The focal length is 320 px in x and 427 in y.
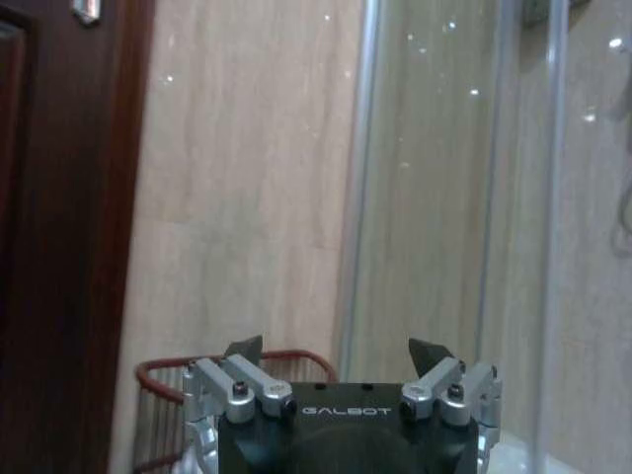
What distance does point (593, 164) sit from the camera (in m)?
1.15

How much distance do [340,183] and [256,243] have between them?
27.1 centimetres

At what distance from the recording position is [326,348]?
86.4cm

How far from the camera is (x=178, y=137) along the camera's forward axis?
2.200ft

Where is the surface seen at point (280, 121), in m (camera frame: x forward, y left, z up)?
(0.793, 0.100, 0.219)

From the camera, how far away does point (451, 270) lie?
25.10 inches

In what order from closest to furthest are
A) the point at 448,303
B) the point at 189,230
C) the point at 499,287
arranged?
the point at 499,287 → the point at 448,303 → the point at 189,230

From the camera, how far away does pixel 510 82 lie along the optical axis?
1.931 feet

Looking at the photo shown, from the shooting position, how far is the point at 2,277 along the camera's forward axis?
1.993 feet

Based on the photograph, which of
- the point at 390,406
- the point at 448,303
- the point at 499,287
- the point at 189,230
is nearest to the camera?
the point at 390,406

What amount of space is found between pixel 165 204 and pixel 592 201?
1368 mm

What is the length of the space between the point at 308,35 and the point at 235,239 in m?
0.44

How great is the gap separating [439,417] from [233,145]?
68.8 cm

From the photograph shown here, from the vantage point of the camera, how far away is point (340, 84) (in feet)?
2.91

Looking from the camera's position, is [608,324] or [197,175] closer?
[197,175]

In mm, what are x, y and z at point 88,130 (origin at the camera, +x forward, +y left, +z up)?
(667, 486, 171)

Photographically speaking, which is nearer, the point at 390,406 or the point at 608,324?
the point at 390,406

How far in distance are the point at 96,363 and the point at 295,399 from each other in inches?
24.49

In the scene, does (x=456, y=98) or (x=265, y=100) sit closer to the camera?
(x=456, y=98)

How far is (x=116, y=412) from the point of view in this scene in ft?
2.03

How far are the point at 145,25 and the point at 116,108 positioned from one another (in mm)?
135

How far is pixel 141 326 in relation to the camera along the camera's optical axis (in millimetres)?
640

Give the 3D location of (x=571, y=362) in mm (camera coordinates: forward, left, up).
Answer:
(1122, -871, -321)
